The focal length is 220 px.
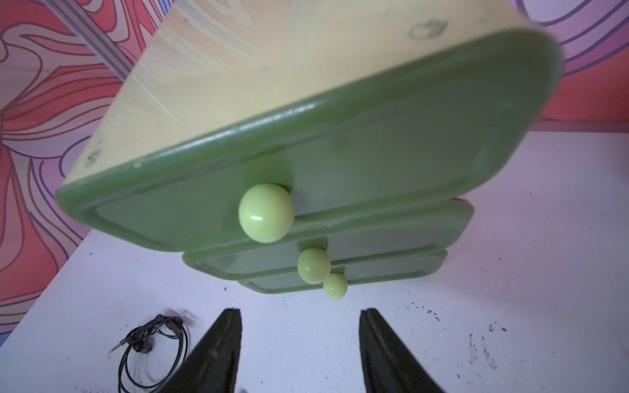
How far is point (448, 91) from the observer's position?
61mm

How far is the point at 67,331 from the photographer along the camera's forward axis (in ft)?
1.203

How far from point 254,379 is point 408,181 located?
0.259 meters

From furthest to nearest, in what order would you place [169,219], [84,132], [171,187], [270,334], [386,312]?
[84,132]
[270,334]
[386,312]
[169,219]
[171,187]

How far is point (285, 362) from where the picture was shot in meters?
0.237

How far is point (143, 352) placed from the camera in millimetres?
295

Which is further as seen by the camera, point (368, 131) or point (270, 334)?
point (270, 334)

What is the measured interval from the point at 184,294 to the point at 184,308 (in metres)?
0.018

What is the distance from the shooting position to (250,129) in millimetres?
72

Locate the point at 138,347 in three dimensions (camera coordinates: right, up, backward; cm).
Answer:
(-22.0, -18.9, -29.3)

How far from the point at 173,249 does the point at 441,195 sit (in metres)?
0.154

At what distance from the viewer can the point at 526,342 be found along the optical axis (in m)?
0.184

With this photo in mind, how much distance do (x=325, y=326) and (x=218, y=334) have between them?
194 mm

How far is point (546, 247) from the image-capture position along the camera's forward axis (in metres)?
0.209

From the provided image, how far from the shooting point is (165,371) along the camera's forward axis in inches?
10.94

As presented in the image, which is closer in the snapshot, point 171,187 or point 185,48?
point 171,187

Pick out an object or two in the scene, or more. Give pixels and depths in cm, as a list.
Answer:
- lowest knob (335,286): 20.7 cm

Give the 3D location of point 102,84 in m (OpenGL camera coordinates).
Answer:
(-0.467, 0.242, -0.510)
